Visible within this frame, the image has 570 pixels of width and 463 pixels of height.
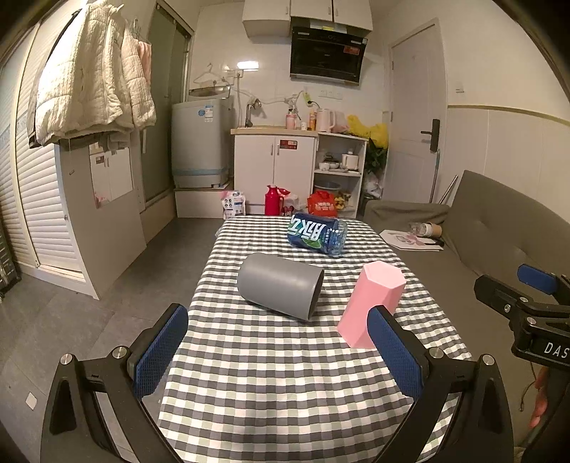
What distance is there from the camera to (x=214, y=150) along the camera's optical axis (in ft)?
5.535

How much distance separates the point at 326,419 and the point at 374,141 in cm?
223.1

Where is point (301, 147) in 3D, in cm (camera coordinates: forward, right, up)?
(179.1, 21.5, 84.1)

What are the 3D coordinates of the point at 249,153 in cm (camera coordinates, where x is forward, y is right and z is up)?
(181.9, -23.7, 79.7)

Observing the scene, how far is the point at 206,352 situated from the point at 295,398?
11.3 centimetres

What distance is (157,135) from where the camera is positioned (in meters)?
1.470

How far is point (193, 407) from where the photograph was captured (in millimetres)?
160

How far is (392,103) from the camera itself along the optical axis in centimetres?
171.0

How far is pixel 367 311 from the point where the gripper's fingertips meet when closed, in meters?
0.138

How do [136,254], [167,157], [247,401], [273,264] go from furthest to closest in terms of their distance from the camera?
1. [167,157]
2. [136,254]
3. [273,264]
4. [247,401]

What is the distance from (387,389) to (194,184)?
1987mm

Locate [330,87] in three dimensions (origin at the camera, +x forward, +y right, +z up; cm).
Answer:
(183.0, 56.9, 165.1)

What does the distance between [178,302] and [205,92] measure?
6.680ft

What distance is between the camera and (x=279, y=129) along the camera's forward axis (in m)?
1.720

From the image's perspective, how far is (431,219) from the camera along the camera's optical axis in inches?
41.23

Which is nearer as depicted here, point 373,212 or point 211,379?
point 211,379

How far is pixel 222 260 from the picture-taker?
40.2cm

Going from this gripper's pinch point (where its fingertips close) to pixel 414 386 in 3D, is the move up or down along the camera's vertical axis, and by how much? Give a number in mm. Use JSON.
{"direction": "down", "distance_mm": 17}

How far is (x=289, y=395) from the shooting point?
0.602ft

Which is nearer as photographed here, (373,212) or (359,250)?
(359,250)

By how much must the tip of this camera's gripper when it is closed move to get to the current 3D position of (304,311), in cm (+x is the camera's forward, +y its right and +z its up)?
(12.0, 3.3, -4.5)

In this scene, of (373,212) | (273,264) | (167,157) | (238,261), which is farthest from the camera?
(167,157)

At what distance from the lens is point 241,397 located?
179 millimetres

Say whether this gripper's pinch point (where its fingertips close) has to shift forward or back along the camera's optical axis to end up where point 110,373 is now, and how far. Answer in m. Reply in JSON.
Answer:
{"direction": "back", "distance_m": 0.081}

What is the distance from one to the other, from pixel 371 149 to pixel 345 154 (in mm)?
280

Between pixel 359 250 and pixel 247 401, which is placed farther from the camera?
pixel 359 250

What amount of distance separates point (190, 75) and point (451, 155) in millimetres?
2570
